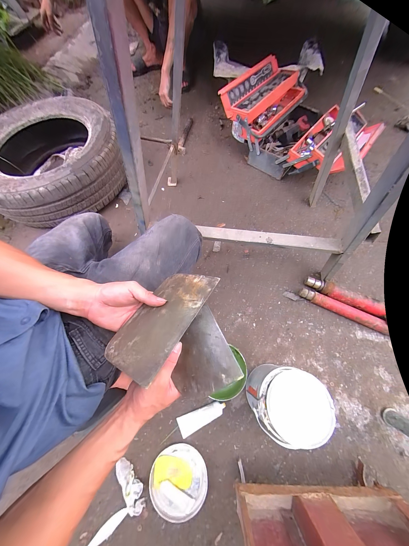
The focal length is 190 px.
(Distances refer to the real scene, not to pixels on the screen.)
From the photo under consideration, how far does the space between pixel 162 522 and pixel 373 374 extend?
742 mm

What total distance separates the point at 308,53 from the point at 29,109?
4.947ft

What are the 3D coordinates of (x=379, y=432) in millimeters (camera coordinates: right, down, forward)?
(518, 469, 564)

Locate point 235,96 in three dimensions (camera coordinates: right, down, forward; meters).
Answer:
(0.145, -0.833, 0.904)

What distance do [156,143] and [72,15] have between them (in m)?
1.543

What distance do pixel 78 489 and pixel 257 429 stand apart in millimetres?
494

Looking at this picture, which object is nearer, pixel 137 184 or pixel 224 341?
pixel 224 341

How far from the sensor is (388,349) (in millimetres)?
649

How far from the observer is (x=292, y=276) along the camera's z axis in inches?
30.15

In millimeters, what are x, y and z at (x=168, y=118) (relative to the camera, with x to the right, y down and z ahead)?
(-227, -964, 1195)

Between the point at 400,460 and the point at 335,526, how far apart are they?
357 mm

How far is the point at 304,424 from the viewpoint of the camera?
16.89 inches

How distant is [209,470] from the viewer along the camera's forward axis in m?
0.538

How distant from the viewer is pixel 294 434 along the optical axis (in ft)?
1.400

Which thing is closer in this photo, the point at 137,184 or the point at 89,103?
the point at 137,184

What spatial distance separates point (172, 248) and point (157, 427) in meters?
0.539

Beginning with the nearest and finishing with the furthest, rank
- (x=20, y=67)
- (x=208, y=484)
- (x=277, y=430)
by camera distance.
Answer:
(x=277, y=430)
(x=208, y=484)
(x=20, y=67)

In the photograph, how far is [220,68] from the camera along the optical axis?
1.042 metres

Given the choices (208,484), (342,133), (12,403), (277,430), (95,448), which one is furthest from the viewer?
(342,133)

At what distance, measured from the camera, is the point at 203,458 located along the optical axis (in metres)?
0.545

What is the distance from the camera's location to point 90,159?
2.352 feet

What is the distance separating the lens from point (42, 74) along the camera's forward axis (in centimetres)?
114.2

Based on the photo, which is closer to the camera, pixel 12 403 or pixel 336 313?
pixel 12 403
